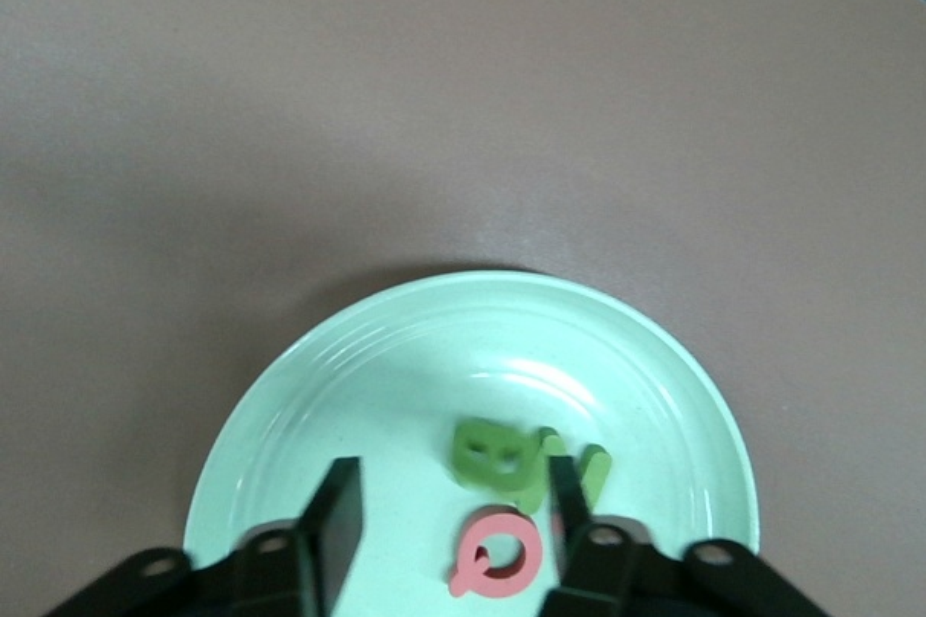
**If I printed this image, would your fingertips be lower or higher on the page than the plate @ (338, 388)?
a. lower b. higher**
a

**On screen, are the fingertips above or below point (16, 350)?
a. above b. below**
b

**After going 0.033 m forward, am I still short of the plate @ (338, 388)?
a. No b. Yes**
b

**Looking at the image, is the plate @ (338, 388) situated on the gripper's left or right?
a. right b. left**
b

